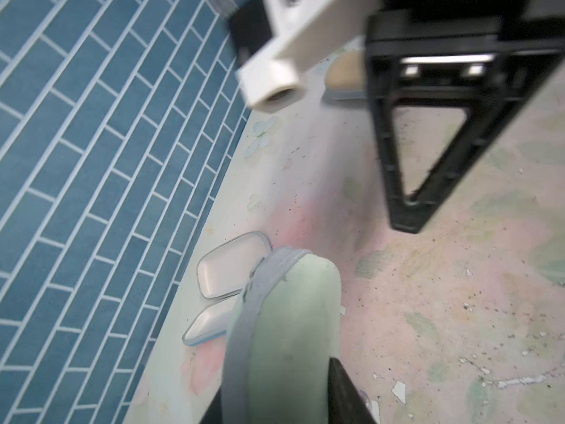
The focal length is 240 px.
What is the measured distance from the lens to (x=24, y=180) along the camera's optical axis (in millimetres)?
383

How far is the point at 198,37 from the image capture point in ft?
1.97

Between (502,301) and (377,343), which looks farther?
(377,343)

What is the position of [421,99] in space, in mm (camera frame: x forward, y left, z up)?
(98, -56, 42)

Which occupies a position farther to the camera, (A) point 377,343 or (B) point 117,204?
(B) point 117,204

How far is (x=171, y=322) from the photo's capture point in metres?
0.50

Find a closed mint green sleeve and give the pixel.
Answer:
(291, 330)

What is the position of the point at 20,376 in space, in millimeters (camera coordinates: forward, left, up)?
(363, 413, -241)

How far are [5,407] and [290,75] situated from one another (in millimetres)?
593

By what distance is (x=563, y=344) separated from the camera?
0.17m

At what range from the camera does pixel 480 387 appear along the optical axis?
0.19 metres

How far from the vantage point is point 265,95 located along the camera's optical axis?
0.12 metres

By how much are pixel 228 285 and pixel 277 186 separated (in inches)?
7.81

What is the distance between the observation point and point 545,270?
196 millimetres

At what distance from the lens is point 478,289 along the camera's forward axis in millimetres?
217

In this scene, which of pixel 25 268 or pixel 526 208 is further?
pixel 25 268

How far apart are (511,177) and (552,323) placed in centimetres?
13.0

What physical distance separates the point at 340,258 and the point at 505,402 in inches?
7.43
